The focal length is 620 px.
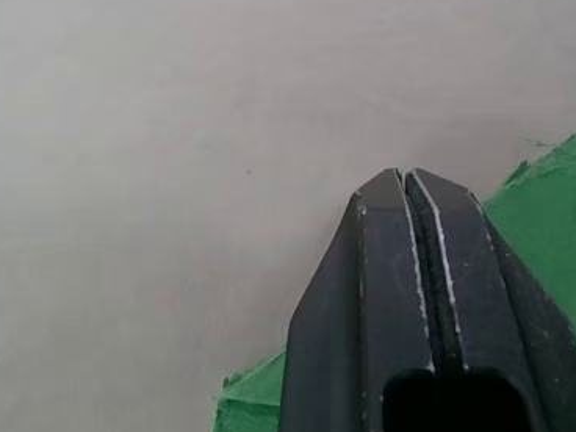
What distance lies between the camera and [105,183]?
0.412 ft

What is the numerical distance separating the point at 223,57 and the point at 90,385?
0.074 metres

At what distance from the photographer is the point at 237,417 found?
0.095 metres

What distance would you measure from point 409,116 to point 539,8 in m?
0.048

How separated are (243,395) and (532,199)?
0.055 metres

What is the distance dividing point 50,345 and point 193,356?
0.025 m

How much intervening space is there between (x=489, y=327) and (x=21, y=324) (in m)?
0.084

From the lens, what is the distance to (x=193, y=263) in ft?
0.377

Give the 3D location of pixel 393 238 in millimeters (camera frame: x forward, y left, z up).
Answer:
(70, -12, -3)

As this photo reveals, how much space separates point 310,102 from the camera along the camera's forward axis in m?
0.130

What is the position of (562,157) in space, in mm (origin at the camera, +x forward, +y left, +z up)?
(104, -48, 10)

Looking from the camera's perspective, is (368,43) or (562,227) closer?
(562,227)

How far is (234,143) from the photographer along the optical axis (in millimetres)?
127

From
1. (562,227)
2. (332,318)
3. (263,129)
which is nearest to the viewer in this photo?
(332,318)

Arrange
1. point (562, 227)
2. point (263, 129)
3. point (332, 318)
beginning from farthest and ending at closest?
point (263, 129)
point (562, 227)
point (332, 318)

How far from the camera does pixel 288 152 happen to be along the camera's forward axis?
0.409 feet

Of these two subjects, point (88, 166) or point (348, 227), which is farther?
point (88, 166)

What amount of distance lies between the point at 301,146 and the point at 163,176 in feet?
0.091

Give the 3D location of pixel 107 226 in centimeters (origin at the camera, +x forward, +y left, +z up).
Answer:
(12.1, 3.4, -0.2)

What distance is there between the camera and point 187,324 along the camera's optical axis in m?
0.109

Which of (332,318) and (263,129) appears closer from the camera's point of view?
(332,318)

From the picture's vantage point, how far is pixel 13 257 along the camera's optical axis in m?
0.120

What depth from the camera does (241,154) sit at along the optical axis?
126 millimetres
